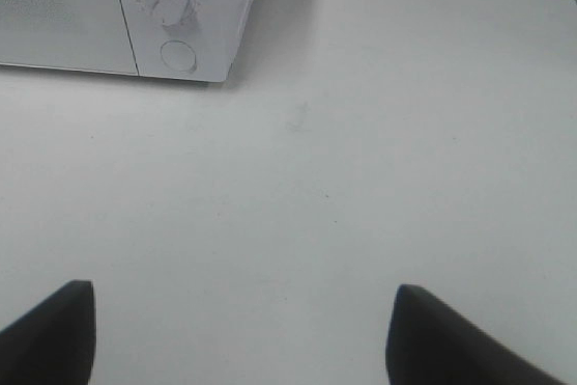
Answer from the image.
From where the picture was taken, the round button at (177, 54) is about 19.7 inches away.
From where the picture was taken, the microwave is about 17.8 inches away.
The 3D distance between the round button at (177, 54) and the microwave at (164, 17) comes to 2.0 inches.
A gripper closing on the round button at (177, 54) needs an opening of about 1.3 inches.
